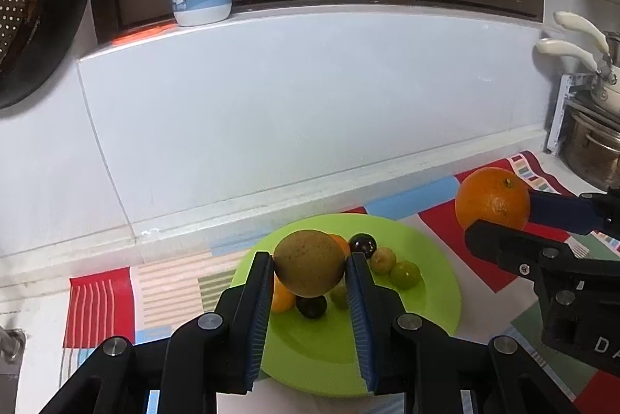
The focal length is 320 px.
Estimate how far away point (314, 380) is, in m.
0.211
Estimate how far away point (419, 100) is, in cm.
37.9
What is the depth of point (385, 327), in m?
0.075
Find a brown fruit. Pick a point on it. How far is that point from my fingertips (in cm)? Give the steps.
Where the fingertips would meet: at (308, 263), depth ≈ 13.1 cm
Brown fruit: at (308, 263), depth ≈ 11.4 cm
Forward = object depth - fingertip depth = 11.4 - 13.1 = -1.7 cm
Right of the fingertips ≈ 0.0 cm
Down from the fingertips ≈ -0.4 cm
Total distance = √(forward² + right² + down²) = √((-1.7)² + 0.0² + (-0.4)²) = 1.7 cm
